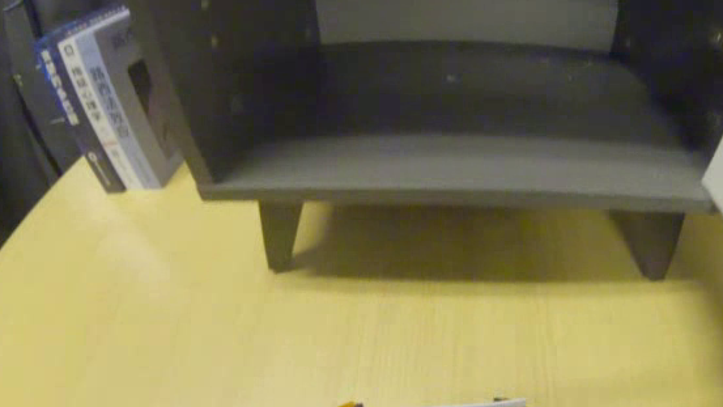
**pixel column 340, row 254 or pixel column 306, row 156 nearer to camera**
Pixel column 306, row 156

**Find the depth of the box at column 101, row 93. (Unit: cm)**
40.8 cm

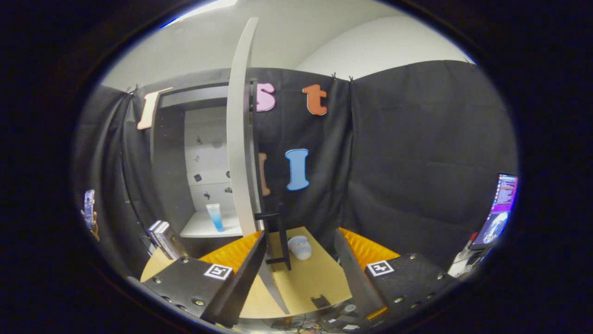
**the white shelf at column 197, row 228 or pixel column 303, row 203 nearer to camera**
The white shelf at column 197, row 228

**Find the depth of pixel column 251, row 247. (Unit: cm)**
10.9 cm

